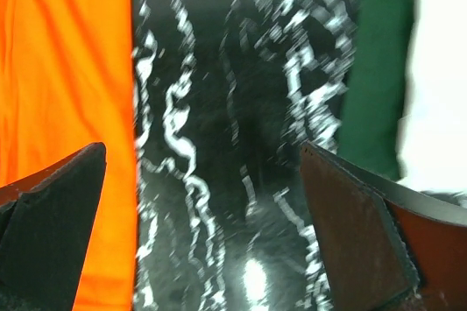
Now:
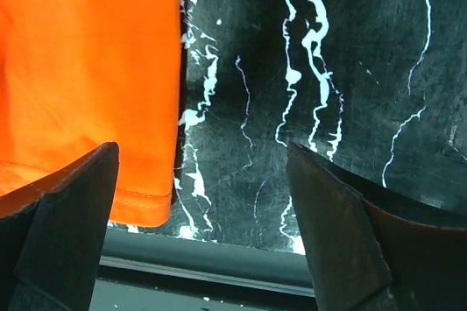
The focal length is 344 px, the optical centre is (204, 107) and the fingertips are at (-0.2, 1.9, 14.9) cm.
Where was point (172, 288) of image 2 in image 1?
out of view
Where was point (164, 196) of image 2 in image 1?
[126, 306]
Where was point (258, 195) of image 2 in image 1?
[184, 298]
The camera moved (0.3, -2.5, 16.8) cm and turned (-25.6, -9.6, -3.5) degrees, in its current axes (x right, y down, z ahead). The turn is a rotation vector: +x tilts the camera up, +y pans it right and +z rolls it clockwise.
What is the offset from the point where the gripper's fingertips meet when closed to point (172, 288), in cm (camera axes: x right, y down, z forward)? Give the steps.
In image 1: out of view, so can't triangulate
Depth by eye ≈ 22.7 cm
Right of the camera ≈ -2.1 cm
Down from the camera ≈ 12.1 cm
Offset = (right, down, depth) − fingertips = (-2.1, 12.1, 22.7) − (-0.2, 1.9, 14.9) = (-1.9, 10.2, 7.8) cm
If I closed now, would that point be between the fingertips? no
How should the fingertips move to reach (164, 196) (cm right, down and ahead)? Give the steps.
In image 1: (126, 306)
Lens distortion: small
With the camera's turn undone = (126, 306) rotated by (25.6, 9.6, 3.5) degrees = (186, 129)
Disparity in y = 129 − 196 = -67 px
Pixels from centre = 129 − 107 = 22 px
Depth = (focal length × move down − pixels from centre × move ahead) / disparity = (344 × (-2.5) − 22 × 16.8) / (-67) = (-860 − 369.6) / (-67) = -1229.6 / (-67) = 18.4 cm
Right of the camera = (x − centre x) × depth / focal length = (164 − 204) × 18.4 / 344 = -2.1 cm
Down from the camera = (y − centre y) × depth / focal length = (196 − 107) × 18.4 / 344 = 4.8 cm
Offset = (right, down, depth) − fingertips = (-2.1, 4.8, 18.4) − (-0.2, 1.9, 14.9) = (-1.9, 2.9, 3.5) cm
If I closed now, would that point be between the fingertips? no
